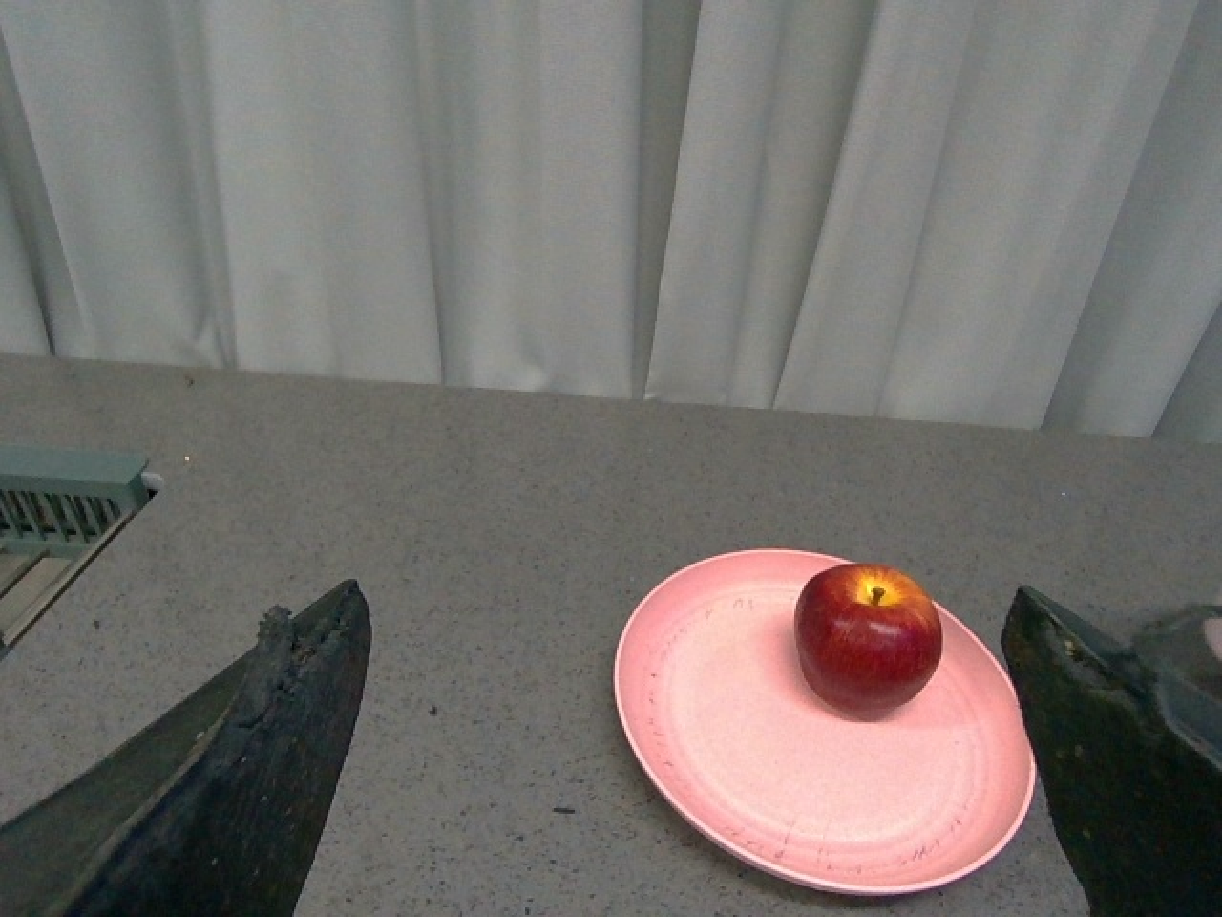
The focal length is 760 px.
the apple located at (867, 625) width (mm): 75
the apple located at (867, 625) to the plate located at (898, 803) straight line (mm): 91
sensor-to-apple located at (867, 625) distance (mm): 399
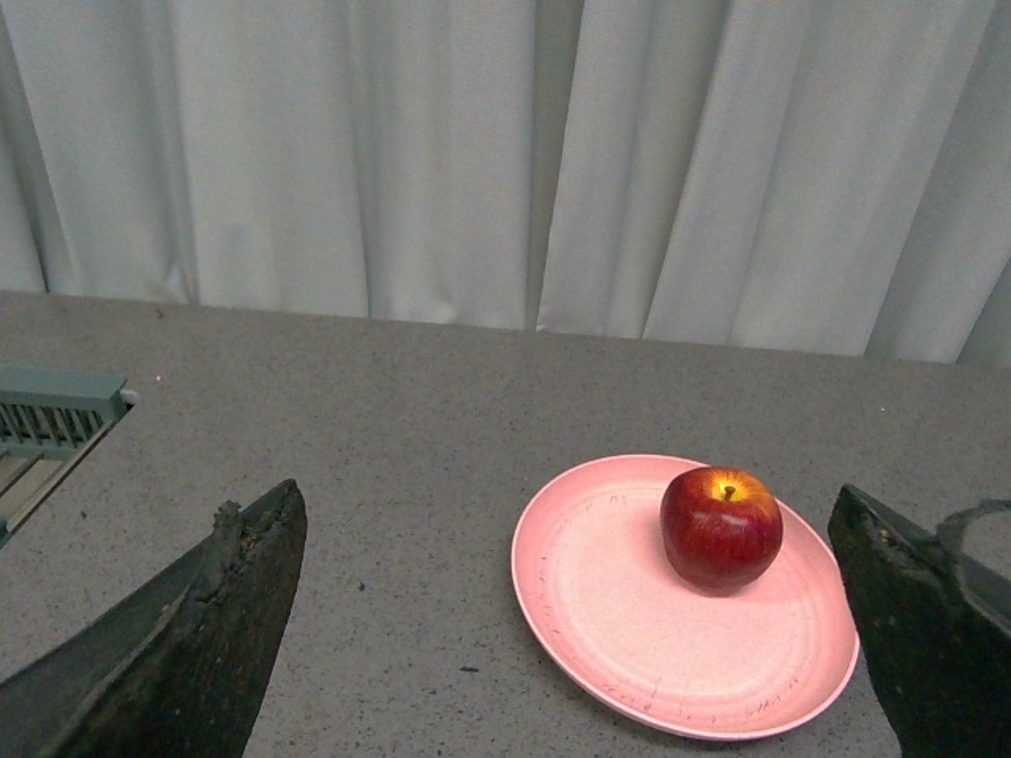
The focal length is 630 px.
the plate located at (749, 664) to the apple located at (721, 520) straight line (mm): 89
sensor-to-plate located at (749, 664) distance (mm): 387
